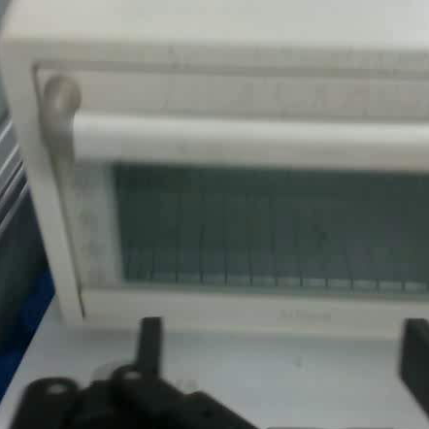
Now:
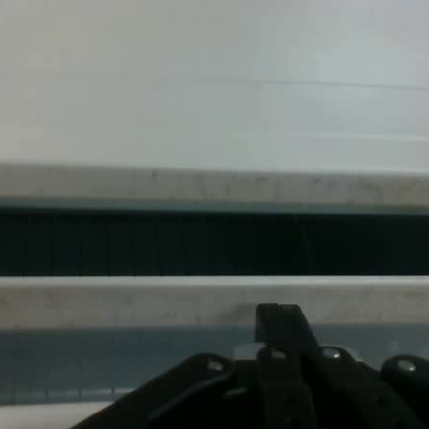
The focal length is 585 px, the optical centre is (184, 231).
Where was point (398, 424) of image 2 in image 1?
on the gripper
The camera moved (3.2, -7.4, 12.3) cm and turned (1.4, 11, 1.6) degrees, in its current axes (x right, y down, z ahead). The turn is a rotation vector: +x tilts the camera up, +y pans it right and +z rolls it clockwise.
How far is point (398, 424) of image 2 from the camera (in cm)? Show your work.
Same point in image 1: it moves with the camera, so can't triangulate
Estimated depth ≈ 10.7 cm
